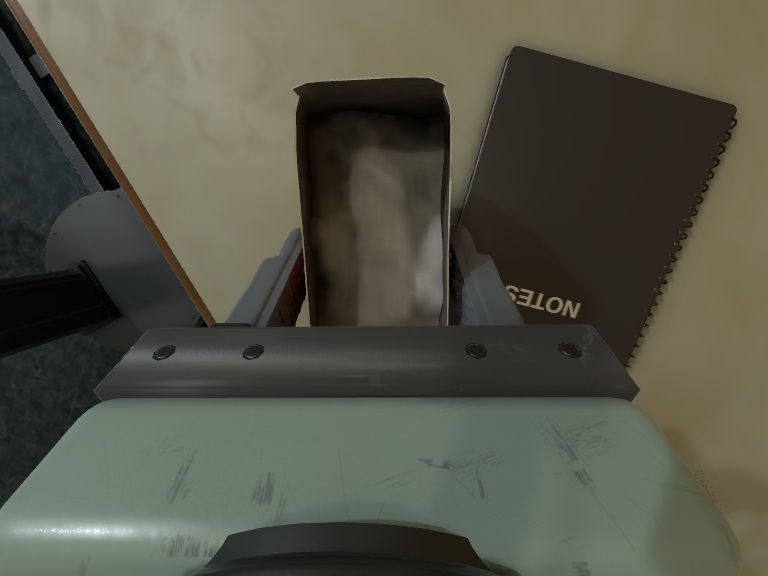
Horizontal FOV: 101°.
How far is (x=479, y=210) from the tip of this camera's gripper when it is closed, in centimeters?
9.3

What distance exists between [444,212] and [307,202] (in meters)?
0.063

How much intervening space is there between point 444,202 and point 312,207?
0.206ft

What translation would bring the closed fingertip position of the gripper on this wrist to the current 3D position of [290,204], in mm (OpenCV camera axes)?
(-65, -38, 70)

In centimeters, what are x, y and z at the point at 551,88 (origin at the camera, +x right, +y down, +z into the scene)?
(10.6, -12.7, 20.2)

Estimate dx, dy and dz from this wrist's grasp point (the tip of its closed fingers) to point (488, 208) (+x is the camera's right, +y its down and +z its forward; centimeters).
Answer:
(7.4, -3.2, 5.5)

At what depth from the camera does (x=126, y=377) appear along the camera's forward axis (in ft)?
0.223

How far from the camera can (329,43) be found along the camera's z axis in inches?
8.32

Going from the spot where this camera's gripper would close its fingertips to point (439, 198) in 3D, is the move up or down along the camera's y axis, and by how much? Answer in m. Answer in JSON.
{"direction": "up", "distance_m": 0.021}

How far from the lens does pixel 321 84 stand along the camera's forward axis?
0.103m

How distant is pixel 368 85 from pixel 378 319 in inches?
3.91

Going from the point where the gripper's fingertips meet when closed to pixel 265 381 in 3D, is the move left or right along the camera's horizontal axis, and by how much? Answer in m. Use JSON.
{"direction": "left", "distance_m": 0.022}

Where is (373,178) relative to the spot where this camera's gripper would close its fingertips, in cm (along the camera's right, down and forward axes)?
(-0.2, -2.7, -2.0)

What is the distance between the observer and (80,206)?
772 millimetres

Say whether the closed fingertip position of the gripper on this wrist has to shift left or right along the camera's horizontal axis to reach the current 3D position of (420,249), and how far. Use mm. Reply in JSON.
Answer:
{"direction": "right", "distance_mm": 20}

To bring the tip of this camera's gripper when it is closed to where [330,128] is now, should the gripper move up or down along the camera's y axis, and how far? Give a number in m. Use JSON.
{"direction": "up", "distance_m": 0.048}

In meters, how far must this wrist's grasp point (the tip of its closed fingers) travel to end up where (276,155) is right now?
0.120

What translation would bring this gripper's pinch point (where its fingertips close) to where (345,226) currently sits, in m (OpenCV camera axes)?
(-0.016, -0.007, -0.010)

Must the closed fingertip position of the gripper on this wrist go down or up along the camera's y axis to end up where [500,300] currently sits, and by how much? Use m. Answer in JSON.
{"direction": "down", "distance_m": 0.026}

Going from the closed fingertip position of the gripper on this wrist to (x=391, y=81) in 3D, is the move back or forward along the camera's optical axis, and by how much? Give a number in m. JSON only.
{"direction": "back", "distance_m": 0.059}
